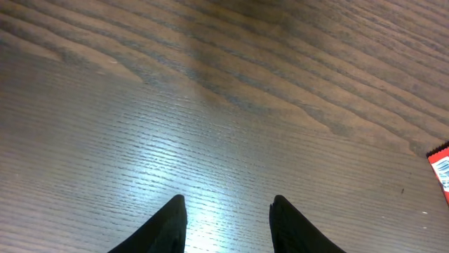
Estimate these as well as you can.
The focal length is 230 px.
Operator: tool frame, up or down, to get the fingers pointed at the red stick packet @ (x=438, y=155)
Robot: Down.
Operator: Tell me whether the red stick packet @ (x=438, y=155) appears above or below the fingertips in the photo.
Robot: Above.
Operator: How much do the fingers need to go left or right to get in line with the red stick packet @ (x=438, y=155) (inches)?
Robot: Right: 7.9 inches.
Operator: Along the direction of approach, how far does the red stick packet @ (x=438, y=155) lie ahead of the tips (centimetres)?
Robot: 10.8 centimetres.
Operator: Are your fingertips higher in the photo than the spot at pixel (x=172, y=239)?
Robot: Yes.
